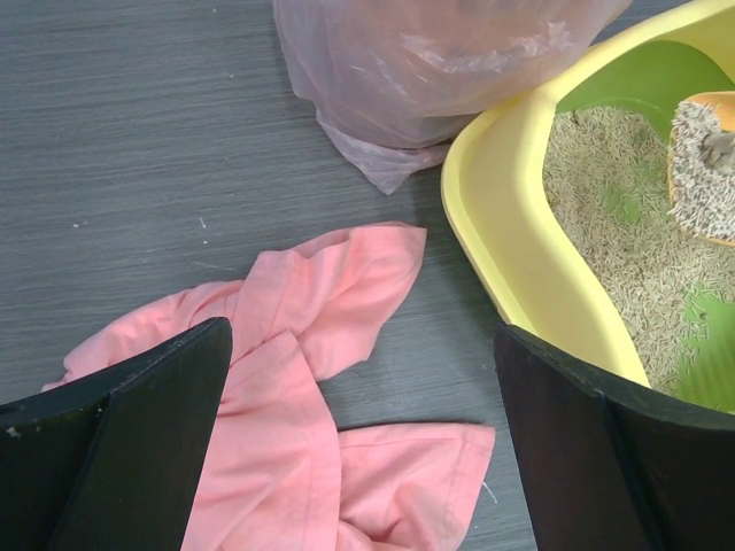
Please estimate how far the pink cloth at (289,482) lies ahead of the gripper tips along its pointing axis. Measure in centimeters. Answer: 1.2 cm.
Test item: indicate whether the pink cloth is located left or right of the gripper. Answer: Left.
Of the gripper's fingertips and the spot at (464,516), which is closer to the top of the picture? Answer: The gripper's fingertips.
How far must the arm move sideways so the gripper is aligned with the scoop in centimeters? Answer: 22.6 cm right.
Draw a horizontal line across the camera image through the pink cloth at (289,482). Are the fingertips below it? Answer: No.
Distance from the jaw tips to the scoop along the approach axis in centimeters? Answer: 16.5 cm.
